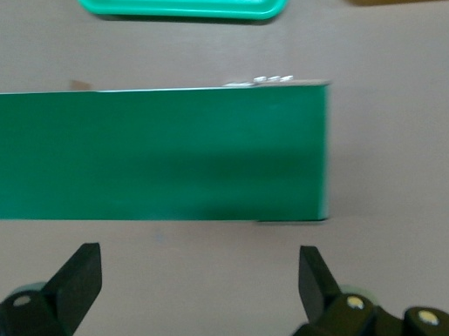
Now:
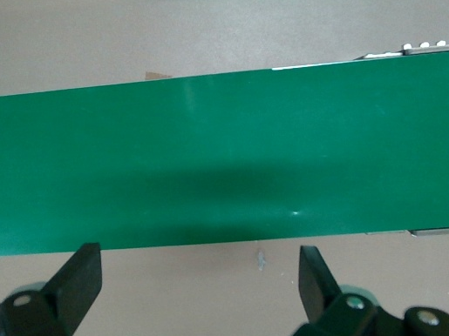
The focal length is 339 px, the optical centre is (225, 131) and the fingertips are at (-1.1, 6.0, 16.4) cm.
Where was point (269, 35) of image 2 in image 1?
[170, 56]
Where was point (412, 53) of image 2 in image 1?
[261, 85]
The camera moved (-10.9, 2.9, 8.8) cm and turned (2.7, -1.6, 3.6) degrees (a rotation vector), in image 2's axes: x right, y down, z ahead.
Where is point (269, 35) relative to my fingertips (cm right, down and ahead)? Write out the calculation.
In image 1: (170, 56)
Lens distortion: small
With the camera's turn undone = (170, 56) rotated by (-2.7, 1.6, -3.6) degrees = (176, 76)
Disparity in x = 176 - 269 = -93 px
Pixels from centre = 176 - 225 = -49 px
Depth = (focal length · move right - pixels from centre · move ahead) / disparity = (339 · (-10.9) - (-49) · 8.8) / (-93) = (-3695.1 - (-431.2)) / (-93) = -3263.9 / (-93) = 35.1 cm
Right of the camera = (x - centre x) · depth / focal length = (269 - 225) · 35.1 / 339 = 4.6 cm
Down from the camera = (y - centre y) · depth / focal length = (35 - 131) · 35.1 / 339 = -9.9 cm
From the fingertips = (right, down, depth) - fingertips = (4.6, -9.9, 35.1) - (-1.1, 6.0, 16.4) = (5.7, -15.9, 18.7) cm
Is that point where the fingertips would close? no
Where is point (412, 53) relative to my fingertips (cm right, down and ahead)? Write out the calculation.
In image 1: (261, 85)
Lens distortion: small
With the camera's turn undone = (261, 85) rotated by (-2.7, 1.6, -3.6) degrees = (268, 99)
Disparity in x = 268 - 412 = -144 px
Pixels from centre = 268 - 225 = 43 px
Depth = (focal length · move right - pixels from centre · move ahead) / disparity = (339 · (-10.9) - 43 · 8.8) / (-144) = (-3695.1 - 378.4) / (-144) = -4073.5 / (-144) = 28.3 cm
Right of the camera ≈ 15.8 cm
Down from the camera ≈ -6.6 cm
From the fingertips = (right, down, depth) - fingertips = (15.8, -6.6, 28.3) - (-1.1, 6.0, 16.4) = (16.9, -12.6, 11.9) cm
Is that point where the fingertips would close? no
